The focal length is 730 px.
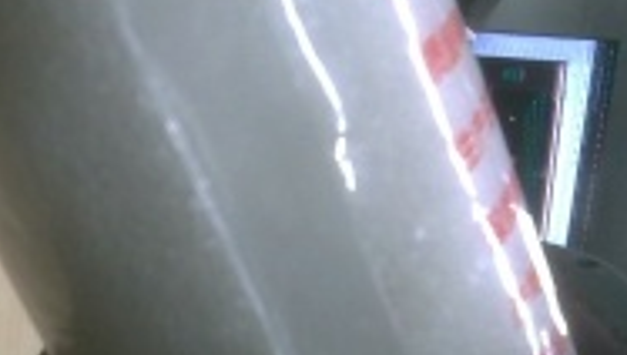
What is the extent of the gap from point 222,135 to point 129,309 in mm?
18

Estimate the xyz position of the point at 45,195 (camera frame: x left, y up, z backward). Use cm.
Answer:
(2.3, -0.2, -6.2)

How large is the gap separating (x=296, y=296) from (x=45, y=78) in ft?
0.092

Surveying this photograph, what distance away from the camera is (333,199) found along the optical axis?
64mm

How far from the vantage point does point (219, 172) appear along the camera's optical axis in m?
0.061

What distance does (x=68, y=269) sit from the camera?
6.4cm

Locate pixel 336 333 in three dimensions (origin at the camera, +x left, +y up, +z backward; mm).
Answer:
(-2, -14, -66)

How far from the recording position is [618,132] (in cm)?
343.4

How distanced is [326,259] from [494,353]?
0.74 inches

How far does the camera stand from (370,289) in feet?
0.216

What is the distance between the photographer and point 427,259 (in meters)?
0.066

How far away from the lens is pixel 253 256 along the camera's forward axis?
2.48 inches

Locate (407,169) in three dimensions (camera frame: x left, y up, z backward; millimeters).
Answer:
(-8, 1, -65)

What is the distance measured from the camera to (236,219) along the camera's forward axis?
62mm

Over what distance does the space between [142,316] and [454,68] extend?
3.6 cm

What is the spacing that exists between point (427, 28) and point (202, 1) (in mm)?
20

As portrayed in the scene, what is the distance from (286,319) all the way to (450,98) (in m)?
0.025

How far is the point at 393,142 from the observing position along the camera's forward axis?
0.065 m
